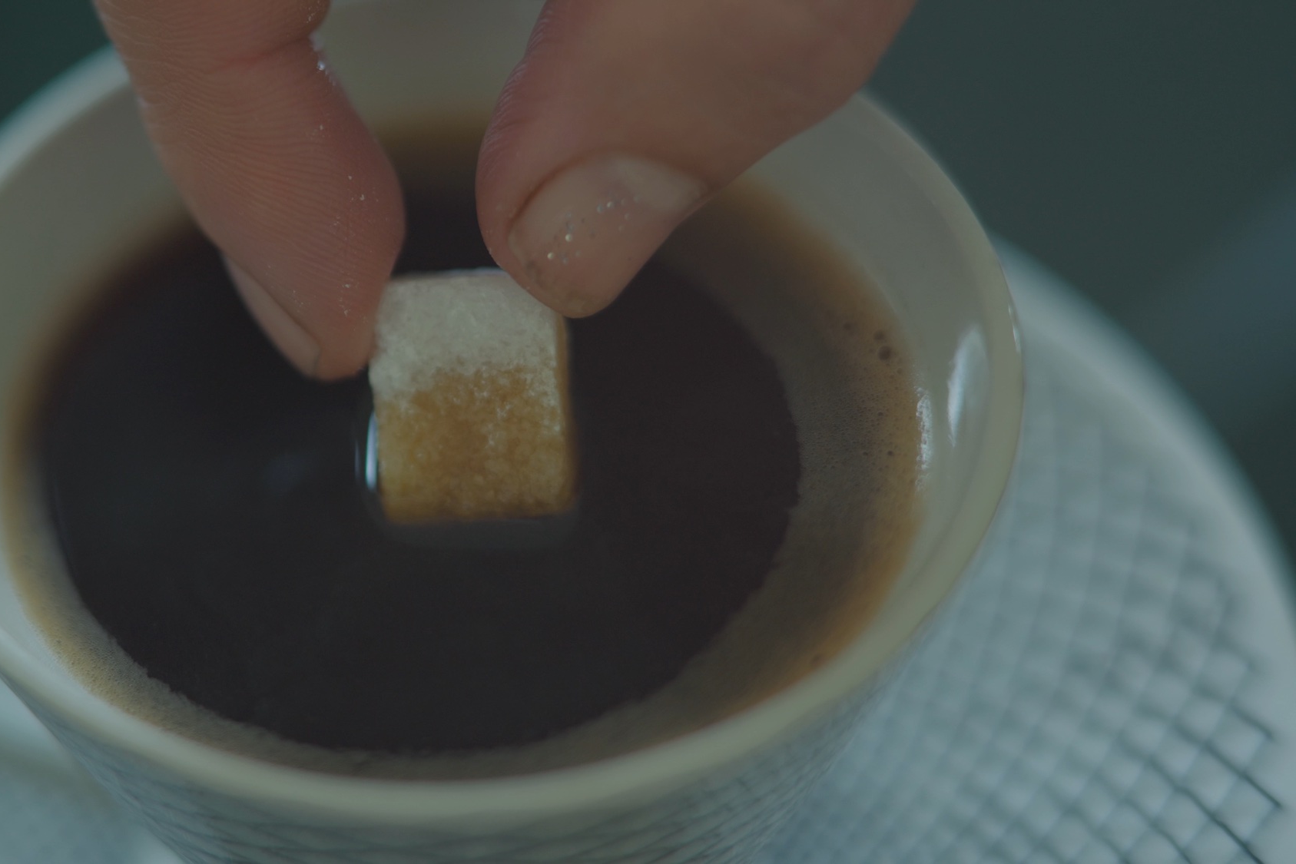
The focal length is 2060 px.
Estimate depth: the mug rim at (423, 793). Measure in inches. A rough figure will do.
Approximately 5 in.
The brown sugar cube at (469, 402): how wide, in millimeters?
Looks like 15 mm.
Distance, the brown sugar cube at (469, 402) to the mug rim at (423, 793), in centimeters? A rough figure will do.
roughly 4 cm
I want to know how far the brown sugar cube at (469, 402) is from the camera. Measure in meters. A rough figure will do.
About 0.15 m from the camera.
